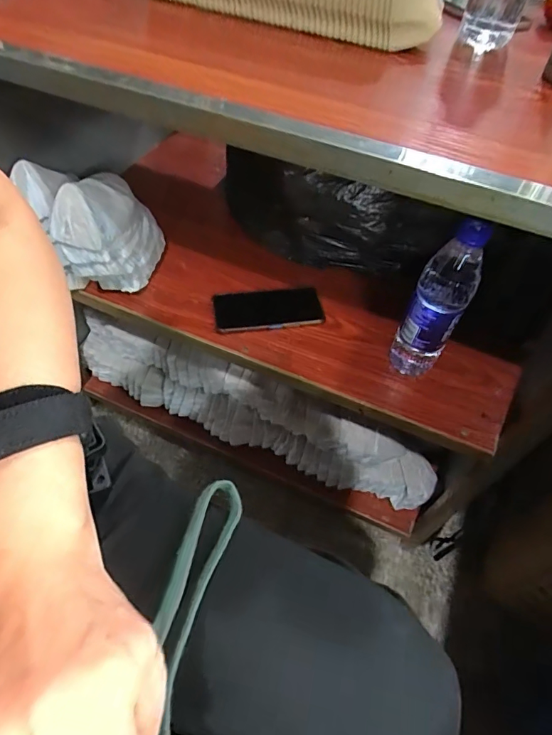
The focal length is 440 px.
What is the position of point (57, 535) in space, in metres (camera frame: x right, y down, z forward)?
(-0.096, 0.074, 0.194)

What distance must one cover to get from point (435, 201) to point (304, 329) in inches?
13.14

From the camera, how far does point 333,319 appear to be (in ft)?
2.21

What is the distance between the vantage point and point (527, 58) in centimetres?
51.4

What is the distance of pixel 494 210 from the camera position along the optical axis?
33.4 centimetres

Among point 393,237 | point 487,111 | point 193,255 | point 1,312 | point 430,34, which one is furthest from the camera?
point 193,255

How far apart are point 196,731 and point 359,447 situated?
579 mm

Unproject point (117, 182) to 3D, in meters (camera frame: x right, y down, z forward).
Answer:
(-0.228, -0.267, 0.634)

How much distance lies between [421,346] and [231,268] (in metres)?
0.34

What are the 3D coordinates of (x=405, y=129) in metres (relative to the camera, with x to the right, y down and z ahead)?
(0.116, -0.213, 0.394)

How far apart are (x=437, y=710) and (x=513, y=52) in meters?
0.64

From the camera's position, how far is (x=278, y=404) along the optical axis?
84.0 cm

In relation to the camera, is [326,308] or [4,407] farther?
[326,308]

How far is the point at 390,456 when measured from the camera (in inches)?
30.96

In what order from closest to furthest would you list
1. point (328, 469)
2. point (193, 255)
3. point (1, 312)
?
point (1, 312) < point (193, 255) < point (328, 469)

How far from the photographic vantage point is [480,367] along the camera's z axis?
64.5 centimetres

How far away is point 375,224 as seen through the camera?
65.0 centimetres

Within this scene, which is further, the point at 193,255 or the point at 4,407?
the point at 193,255

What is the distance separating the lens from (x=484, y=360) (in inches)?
25.84

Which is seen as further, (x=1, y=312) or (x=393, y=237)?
(x=393, y=237)

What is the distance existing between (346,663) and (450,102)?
497 mm

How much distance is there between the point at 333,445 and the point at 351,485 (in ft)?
0.34

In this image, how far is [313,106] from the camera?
0.41 meters
